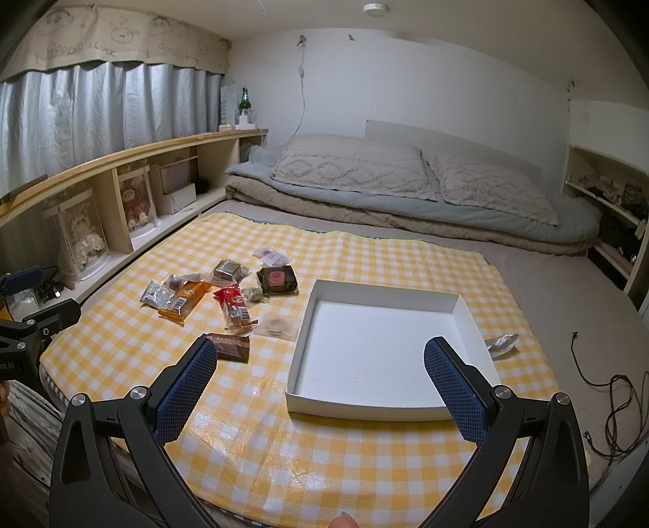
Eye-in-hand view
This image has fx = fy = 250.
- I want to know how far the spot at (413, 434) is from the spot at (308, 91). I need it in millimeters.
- ~1445 mm.
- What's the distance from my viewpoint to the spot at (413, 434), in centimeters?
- ~26 cm.
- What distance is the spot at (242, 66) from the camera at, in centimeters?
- ~105 cm.
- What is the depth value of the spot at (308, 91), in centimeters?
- ~110 cm.
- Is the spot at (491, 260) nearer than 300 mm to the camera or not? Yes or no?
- No.
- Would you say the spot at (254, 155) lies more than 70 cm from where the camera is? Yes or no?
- Yes.
